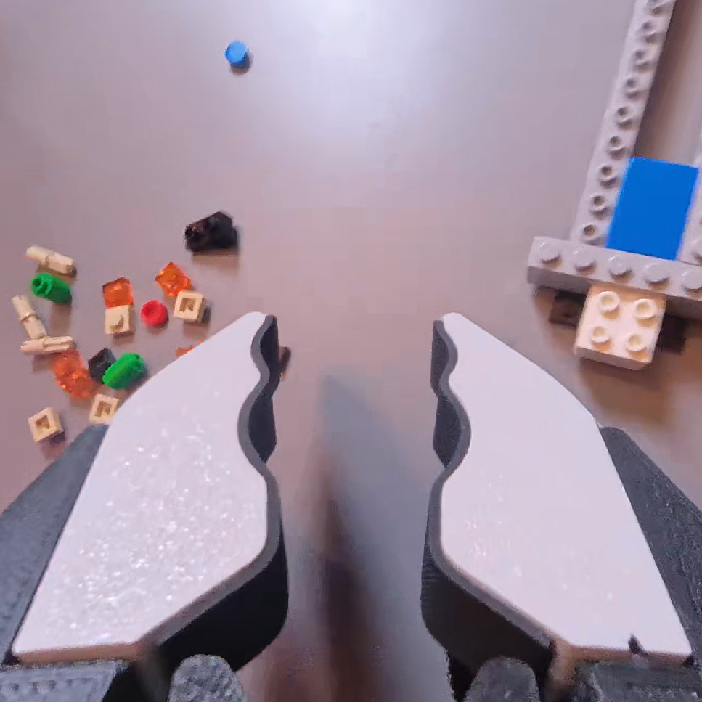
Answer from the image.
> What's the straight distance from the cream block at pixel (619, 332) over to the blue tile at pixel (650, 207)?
1.2 inches
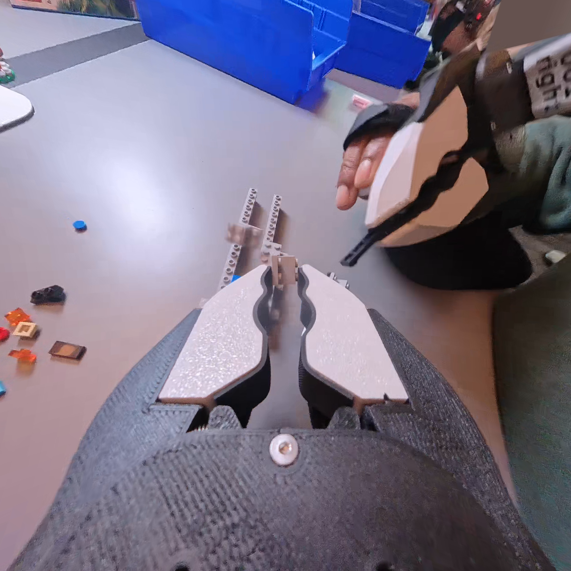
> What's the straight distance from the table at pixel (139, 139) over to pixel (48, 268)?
6.7 inches
